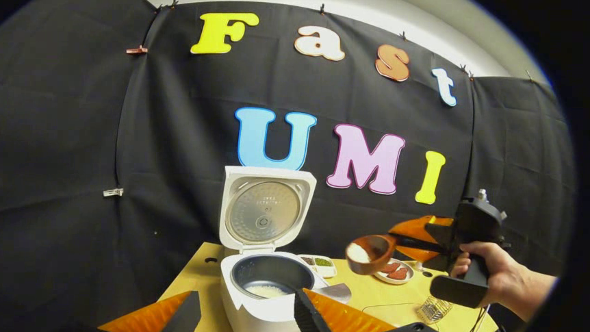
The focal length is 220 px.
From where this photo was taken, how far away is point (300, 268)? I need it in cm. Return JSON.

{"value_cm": 51.3}

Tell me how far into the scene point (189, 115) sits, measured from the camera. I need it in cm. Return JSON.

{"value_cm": 80.2}

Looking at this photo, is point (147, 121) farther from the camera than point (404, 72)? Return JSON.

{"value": false}

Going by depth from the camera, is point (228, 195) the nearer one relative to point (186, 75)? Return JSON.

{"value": true}

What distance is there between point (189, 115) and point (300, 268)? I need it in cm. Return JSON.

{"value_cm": 76.3}

